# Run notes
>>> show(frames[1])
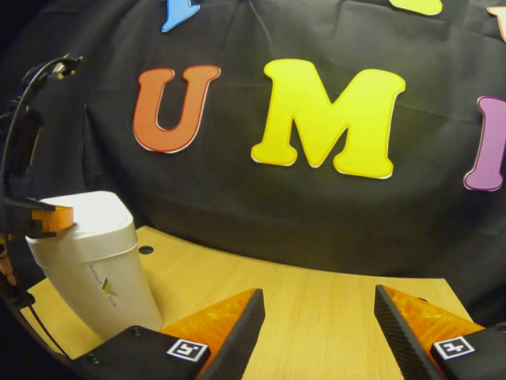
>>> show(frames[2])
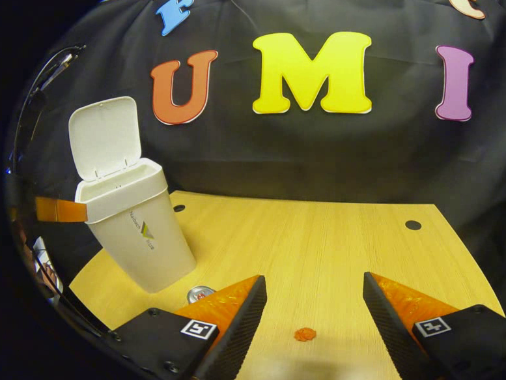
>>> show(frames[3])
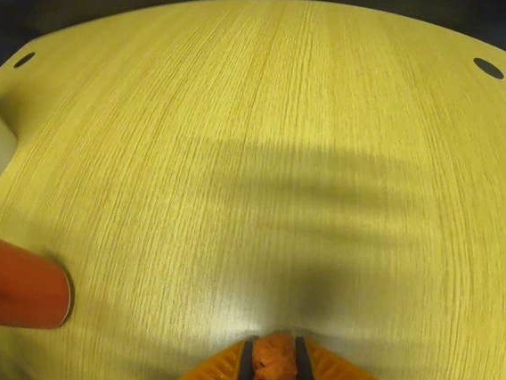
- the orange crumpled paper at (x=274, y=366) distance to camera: 11.1 cm.
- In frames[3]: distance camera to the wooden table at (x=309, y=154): 20.7 cm.
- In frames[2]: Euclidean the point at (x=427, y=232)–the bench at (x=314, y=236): 34.3 cm.
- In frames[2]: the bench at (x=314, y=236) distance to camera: 53.7 cm.
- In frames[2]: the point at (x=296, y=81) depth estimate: 52.5 cm.
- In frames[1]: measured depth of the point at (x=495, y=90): 32.2 cm.
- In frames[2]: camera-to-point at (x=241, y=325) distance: 9.0 cm.
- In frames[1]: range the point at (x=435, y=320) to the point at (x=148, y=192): 82.5 cm.
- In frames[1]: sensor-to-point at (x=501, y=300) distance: 41.3 cm.
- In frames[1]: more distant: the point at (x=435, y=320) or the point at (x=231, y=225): The point at (x=231, y=225).
